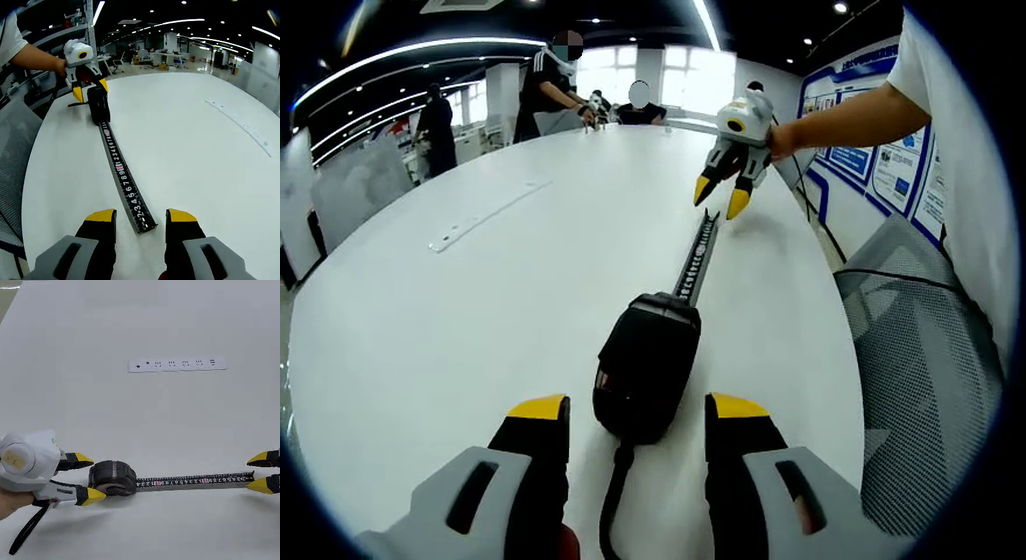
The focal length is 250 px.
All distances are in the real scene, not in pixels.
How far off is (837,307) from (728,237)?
19.7 centimetres

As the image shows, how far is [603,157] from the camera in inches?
26.49

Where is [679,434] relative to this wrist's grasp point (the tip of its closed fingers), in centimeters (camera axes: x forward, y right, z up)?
(3.3, 1.9, -4.7)

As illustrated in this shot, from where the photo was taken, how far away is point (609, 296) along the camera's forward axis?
0.805 feet

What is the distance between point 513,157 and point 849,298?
1.012 m

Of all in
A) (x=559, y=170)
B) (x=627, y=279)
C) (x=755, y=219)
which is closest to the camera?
(x=627, y=279)

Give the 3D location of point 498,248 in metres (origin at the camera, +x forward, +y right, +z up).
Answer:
(0.292, -0.205, 0.048)

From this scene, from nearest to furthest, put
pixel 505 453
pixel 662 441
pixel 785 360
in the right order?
pixel 505 453, pixel 662 441, pixel 785 360

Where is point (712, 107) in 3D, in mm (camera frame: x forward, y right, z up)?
(4170, 1406, 3783)

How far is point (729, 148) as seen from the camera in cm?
32.1

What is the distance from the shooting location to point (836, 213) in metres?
2.072

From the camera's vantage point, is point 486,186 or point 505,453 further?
point 486,186

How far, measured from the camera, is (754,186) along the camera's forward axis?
0.325 meters

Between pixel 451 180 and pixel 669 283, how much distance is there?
80.6cm

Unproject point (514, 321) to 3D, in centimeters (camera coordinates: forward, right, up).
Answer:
(20.9, -12.7, -3.6)

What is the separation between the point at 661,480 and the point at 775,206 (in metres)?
0.567

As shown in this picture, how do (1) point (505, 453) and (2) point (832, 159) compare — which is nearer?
(1) point (505, 453)

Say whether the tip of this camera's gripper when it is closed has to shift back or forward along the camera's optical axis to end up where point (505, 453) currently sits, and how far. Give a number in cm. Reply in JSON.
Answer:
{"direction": "back", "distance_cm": 5.9}

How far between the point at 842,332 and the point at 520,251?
0.423 metres

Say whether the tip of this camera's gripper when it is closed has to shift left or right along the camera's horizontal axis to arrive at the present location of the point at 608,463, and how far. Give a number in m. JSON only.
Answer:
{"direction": "left", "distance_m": 0.030}

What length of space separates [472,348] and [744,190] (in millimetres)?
389

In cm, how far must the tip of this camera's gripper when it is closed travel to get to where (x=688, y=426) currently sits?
6.4

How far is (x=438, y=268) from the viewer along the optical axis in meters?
0.253

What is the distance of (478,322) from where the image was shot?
20.1 centimetres

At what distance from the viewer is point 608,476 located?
122mm

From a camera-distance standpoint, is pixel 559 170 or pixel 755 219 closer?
pixel 755 219

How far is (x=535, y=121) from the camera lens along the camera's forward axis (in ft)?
3.373
